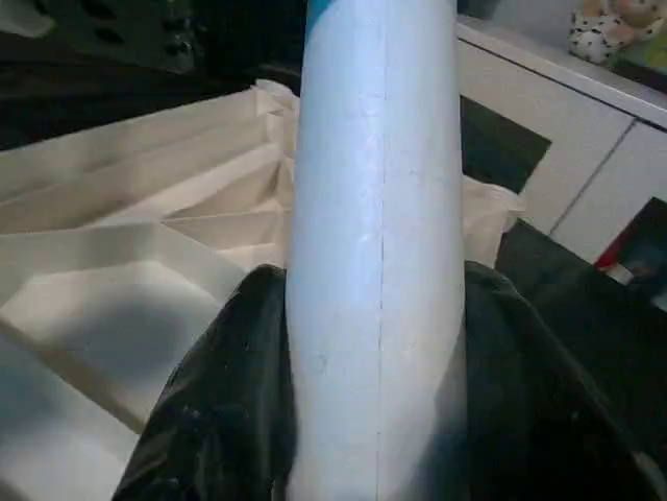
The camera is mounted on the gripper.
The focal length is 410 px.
Please report the distance between the lens and the leg at (375, 210). (in cm) About 9 centimeters
How much distance separates the camera from pixel (248, 451)? (in cm) About 7 centimeters
In this picture, how far from the camera is pixel (363, 351)? (in cm) About 8 centimeters
what depth is pixel (511, 448) at
(in cm) About 7 centimeters
Quick one: depth of pixel (293, 375)? (in cm) About 9 centimeters
Estimate depth: pixel (365, 462). (in cm) About 8 centimeters
Tell me how far into the scene pixel (262, 278) sits, measured from the camera. (in cm) About 9 centimeters
From this vantage point, how far off is pixel (309, 285)? (in cm) About 9 centimeters
